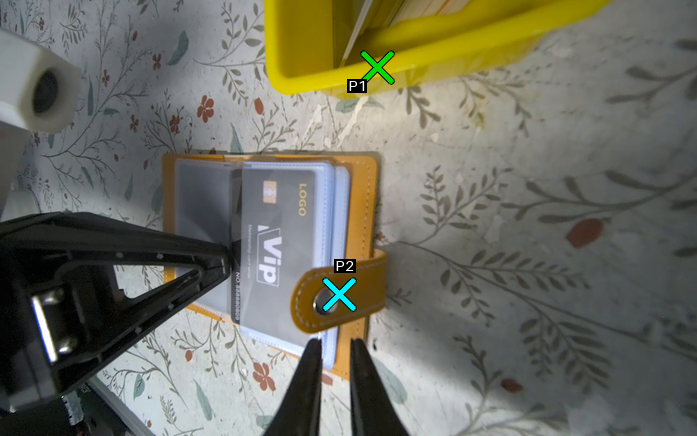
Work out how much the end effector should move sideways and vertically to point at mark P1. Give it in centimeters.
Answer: The move is 1 cm to the right and 9 cm up.
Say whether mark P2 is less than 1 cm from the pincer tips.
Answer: no
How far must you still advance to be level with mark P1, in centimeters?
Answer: Roughly 2 cm ahead of the tips.
